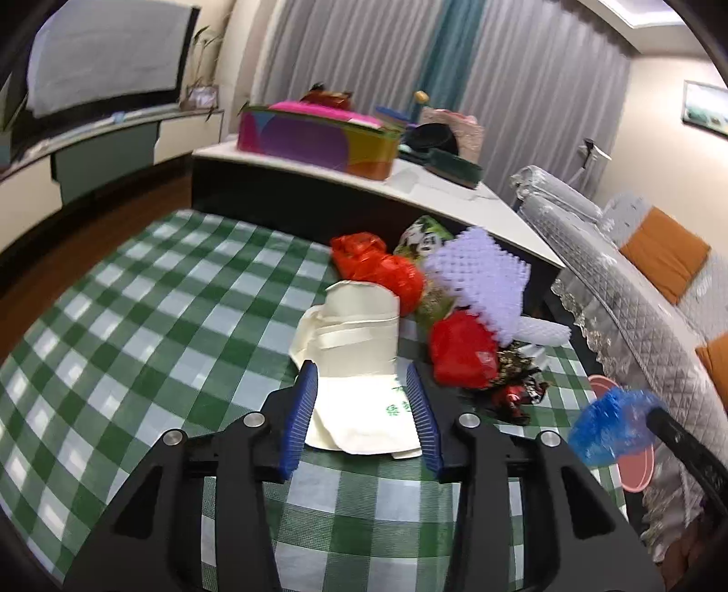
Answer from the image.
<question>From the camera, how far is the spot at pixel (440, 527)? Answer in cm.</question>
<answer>Around 14.0 centimeters</answer>
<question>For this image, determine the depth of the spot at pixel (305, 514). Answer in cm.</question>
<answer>Around 13.2 centimeters</answer>
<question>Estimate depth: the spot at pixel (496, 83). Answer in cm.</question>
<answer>Around 146.4 centimeters</answer>
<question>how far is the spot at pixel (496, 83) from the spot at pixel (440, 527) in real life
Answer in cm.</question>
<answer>Around 239.5 centimeters</answer>
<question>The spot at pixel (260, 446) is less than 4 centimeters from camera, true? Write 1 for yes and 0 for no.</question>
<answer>0</answer>
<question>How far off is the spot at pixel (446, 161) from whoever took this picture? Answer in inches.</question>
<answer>Around 22.4 inches</answer>
